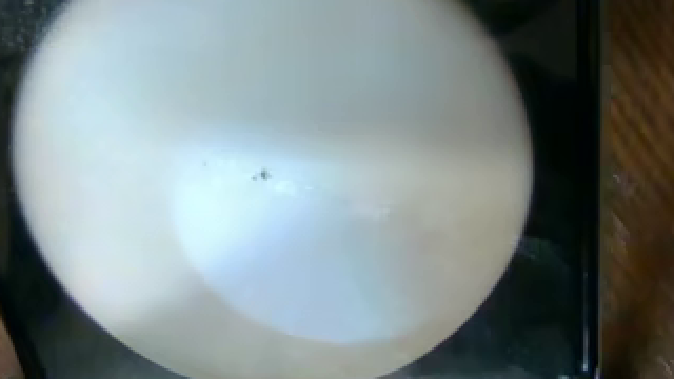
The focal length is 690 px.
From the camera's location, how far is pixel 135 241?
0.08 metres

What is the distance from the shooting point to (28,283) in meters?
0.08

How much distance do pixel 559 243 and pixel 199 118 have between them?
0.140 feet

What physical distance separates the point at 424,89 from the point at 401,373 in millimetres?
37

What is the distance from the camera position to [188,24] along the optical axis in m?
0.07

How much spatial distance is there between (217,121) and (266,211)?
11 millimetres

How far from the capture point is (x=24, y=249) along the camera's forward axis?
0.258 ft

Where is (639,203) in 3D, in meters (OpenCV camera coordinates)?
(0.038, 0.002, 0.085)

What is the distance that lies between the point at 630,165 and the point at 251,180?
0.05 metres

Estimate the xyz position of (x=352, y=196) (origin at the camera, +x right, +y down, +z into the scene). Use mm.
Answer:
(2, 1, 72)

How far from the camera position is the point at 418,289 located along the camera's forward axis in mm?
78

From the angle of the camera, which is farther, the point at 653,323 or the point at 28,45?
the point at 653,323

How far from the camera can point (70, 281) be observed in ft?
0.26

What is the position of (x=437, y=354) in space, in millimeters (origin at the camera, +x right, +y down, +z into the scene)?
(12, 20, 84)

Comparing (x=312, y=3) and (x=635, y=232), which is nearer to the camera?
(x=312, y=3)

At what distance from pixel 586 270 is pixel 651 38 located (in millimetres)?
28

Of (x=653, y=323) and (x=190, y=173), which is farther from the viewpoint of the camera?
(x=653, y=323)

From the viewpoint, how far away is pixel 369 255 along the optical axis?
75mm

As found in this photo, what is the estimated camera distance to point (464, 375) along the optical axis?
0.09 m

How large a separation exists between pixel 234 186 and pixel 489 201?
0.089 ft

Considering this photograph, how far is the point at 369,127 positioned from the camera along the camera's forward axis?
0.07m
